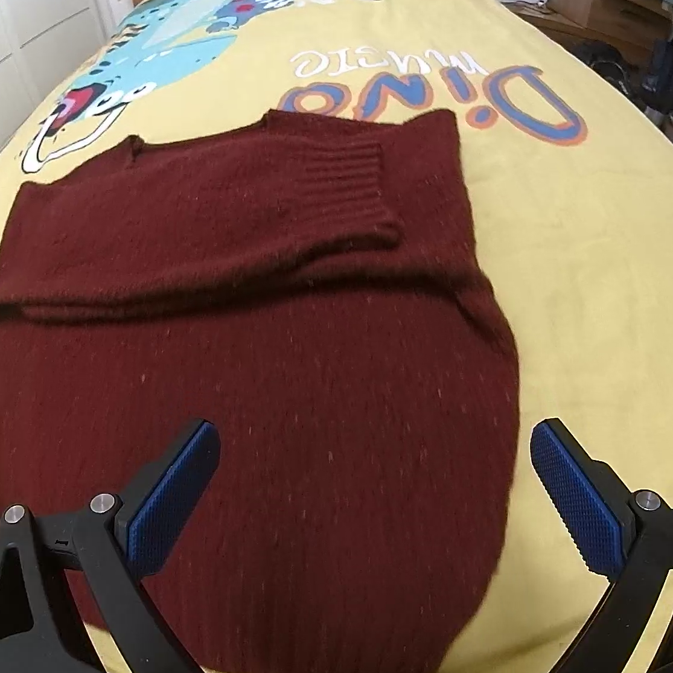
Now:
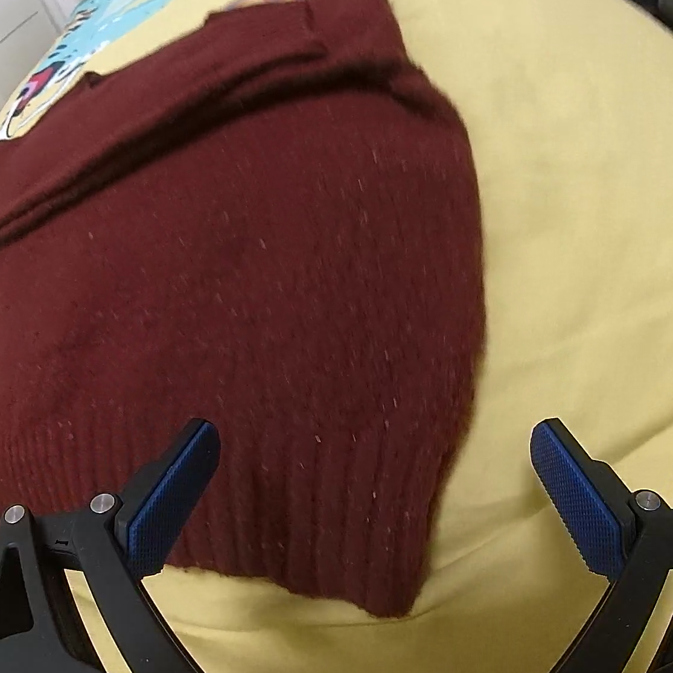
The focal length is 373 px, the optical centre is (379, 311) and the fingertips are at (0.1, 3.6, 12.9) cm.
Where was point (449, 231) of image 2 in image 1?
[492, 475]
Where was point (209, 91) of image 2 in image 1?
[279, 262]
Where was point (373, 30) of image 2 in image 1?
[449, 221]
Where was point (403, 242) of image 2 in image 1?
[453, 480]
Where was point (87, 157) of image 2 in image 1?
[135, 287]
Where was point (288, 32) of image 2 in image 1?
[360, 191]
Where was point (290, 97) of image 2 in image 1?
[358, 285]
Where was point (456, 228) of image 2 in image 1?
[497, 473]
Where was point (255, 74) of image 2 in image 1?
[327, 252]
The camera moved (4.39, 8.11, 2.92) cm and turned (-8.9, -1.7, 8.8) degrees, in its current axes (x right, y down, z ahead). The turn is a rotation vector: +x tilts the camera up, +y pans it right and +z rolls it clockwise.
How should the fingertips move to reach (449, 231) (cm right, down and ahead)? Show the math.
In image 1: (492, 475)
Lens distortion: too large to triangulate
Depth by eye ≈ 15.5 cm
Right of the camera = (x - centre x) · depth / focal length = (449 - 379) · 15.5 / 373 = 2.9 cm
Down from the camera = (y - centre y) · depth / focal length = (231 - 311) · 15.5 / 373 = -3.3 cm
Offset = (right, down, depth) - fingertips = (2.9, -3.3, 15.5) - (0.1, 3.6, 12.9) = (2.8, -6.9, 2.6) cm
Between the fingers? no
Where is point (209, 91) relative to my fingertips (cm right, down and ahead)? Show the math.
In image 1: (279, 262)
Lens distortion: too large to triangulate
Depth by eye ≈ 18.2 cm
Right of the camera ≈ -10.4 cm
Down from the camera ≈ -13.5 cm
Offset = (right, down, depth) - fingertips = (-10.4, -13.5, 18.2) - (0.1, 3.6, 12.9) = (-10.5, -17.1, 5.3) cm
Between the fingers? no
